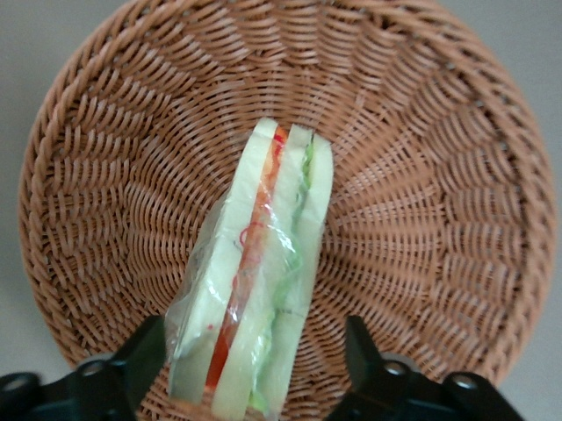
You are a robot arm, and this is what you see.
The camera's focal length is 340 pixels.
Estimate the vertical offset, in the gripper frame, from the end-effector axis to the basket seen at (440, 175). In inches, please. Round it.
3 inches up

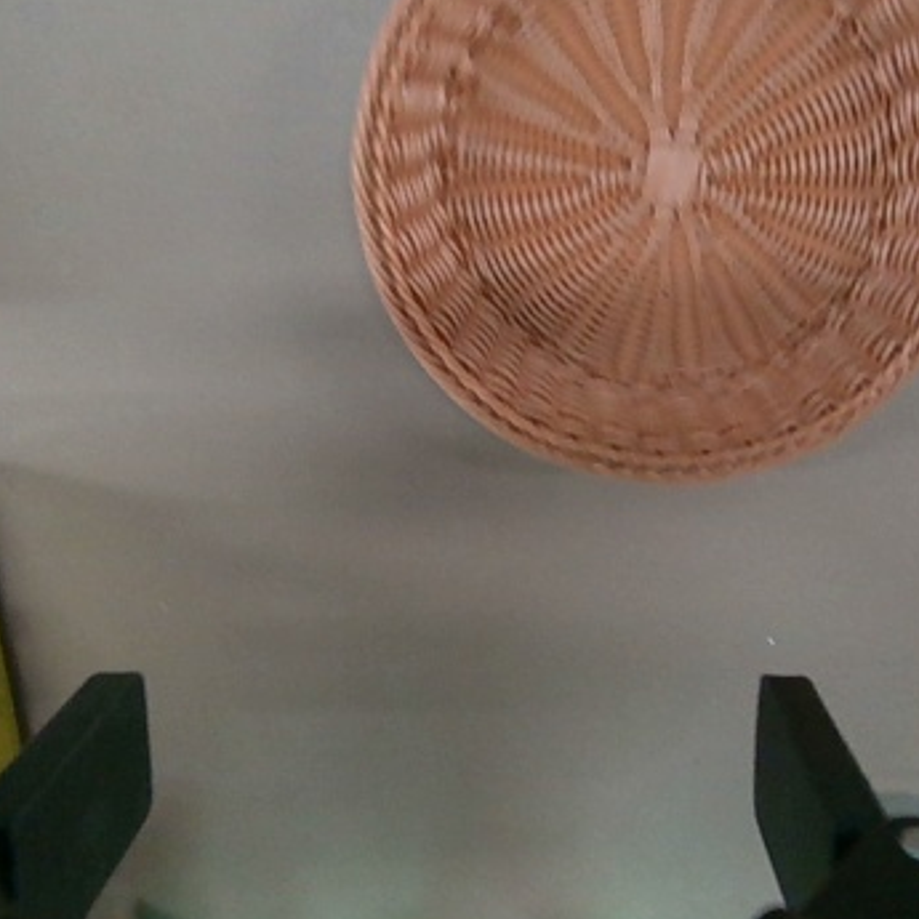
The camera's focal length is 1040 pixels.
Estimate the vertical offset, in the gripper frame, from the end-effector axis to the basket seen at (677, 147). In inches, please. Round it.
4 inches up

